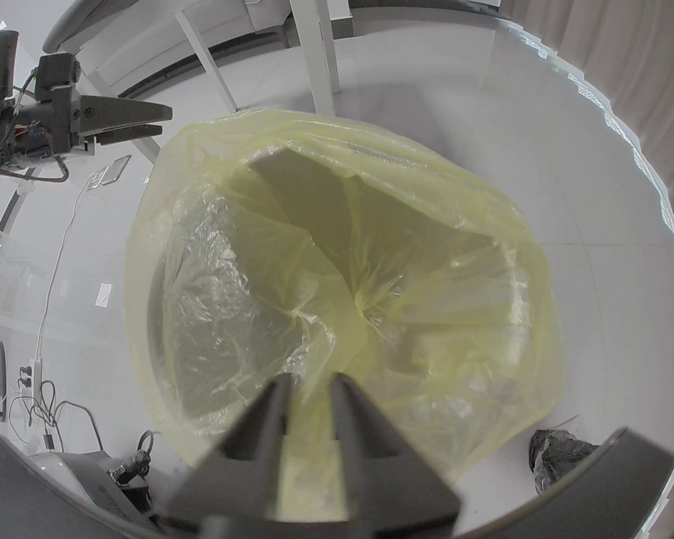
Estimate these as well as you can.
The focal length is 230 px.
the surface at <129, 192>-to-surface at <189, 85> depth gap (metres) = 0.240
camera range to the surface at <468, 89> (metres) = 0.516
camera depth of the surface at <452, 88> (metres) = 0.519
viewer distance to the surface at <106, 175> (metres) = 0.589
